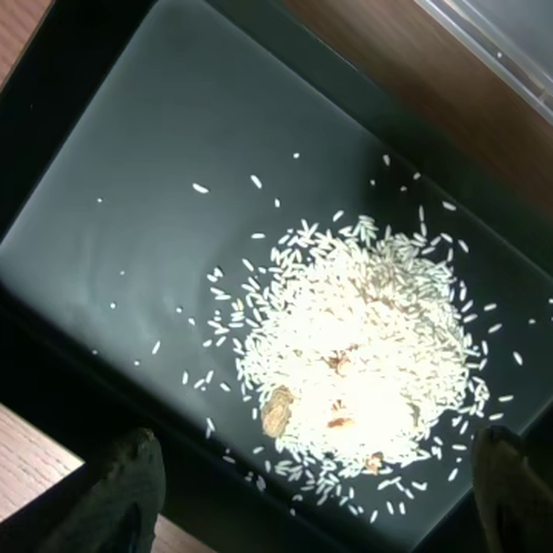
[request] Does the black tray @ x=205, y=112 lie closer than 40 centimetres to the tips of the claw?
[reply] yes
